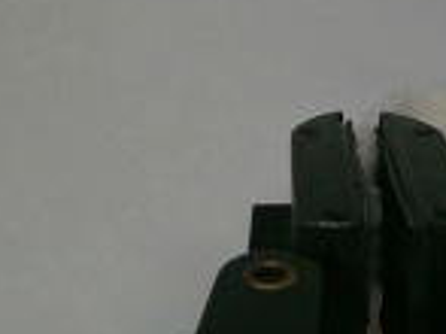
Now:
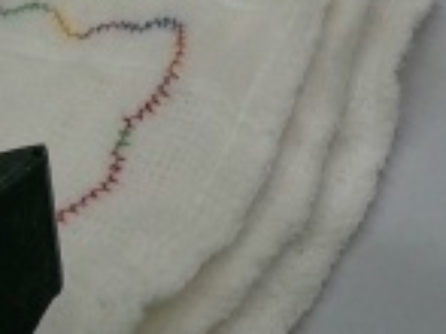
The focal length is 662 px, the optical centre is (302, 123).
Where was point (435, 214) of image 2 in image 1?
hidden
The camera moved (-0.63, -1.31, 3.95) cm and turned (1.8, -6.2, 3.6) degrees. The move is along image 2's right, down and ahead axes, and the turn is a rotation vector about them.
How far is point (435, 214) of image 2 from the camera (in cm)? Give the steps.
Same point in image 1: hidden, so can't triangulate
Estimated depth ≈ 13.8 cm
